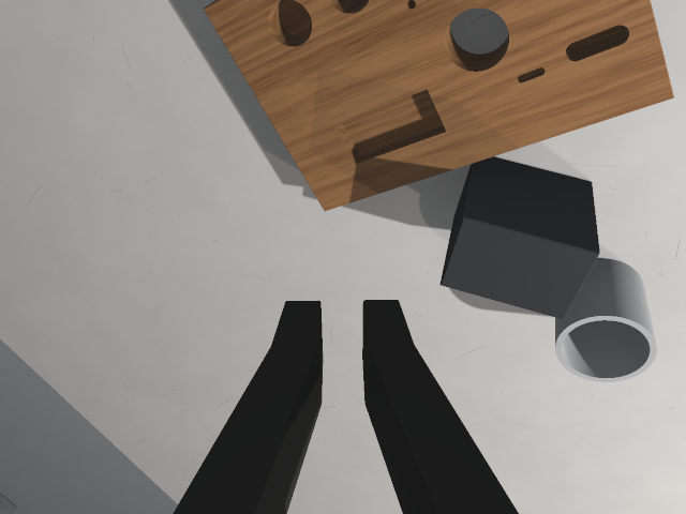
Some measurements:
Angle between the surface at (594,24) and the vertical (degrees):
90°
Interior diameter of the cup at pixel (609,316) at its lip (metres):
0.05 meters
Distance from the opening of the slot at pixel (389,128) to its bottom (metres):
0.01 meters
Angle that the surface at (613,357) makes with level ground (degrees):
90°
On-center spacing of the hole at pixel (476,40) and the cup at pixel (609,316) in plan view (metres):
0.19 meters
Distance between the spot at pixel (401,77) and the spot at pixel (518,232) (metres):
0.10 meters
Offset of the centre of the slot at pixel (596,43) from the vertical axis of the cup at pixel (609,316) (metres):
0.17 meters
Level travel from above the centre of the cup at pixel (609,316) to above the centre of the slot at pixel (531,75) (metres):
0.17 meters
